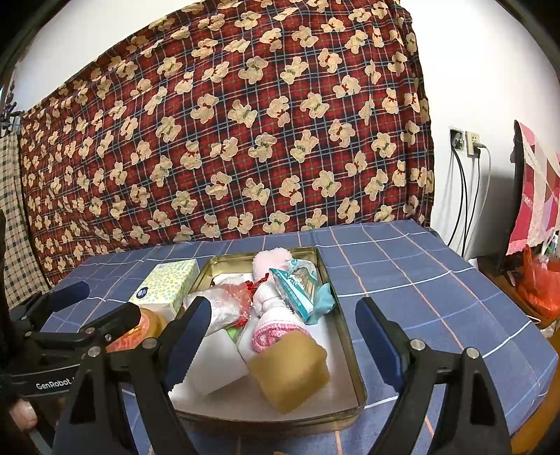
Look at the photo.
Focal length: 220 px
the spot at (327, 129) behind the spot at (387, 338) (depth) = 406 millimeters
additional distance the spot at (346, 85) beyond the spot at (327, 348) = 206 millimeters
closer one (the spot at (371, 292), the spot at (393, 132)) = The spot at (371, 292)
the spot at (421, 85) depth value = 377 millimeters
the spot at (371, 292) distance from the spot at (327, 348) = 136 millimeters
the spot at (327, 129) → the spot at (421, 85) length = 322 millimeters
